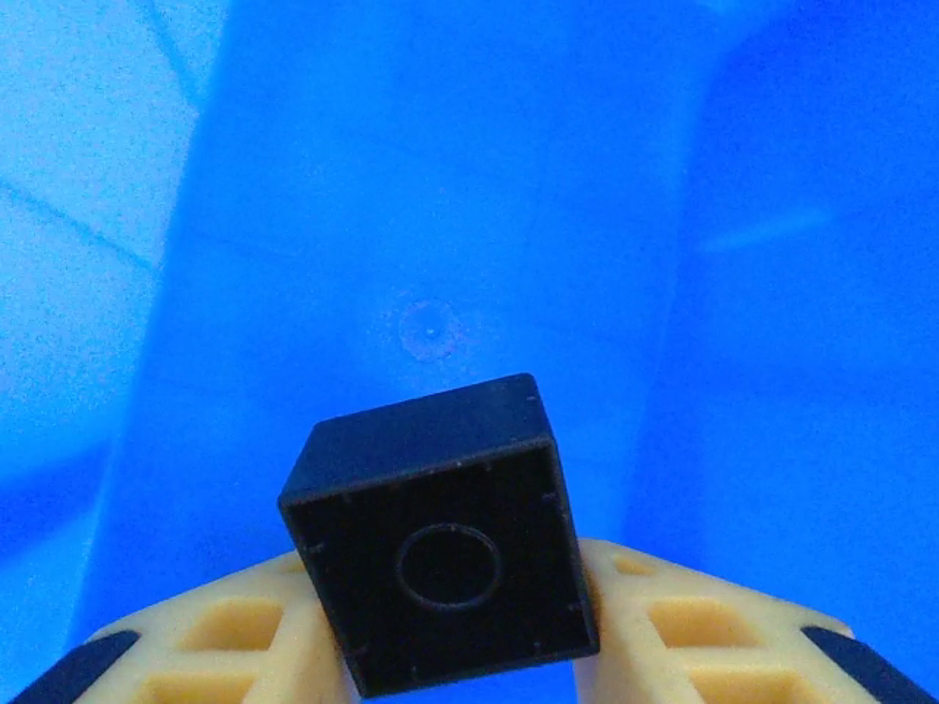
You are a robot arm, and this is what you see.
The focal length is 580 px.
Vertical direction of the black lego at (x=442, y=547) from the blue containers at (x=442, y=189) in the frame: down
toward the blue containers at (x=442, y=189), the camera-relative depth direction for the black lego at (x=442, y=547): farther
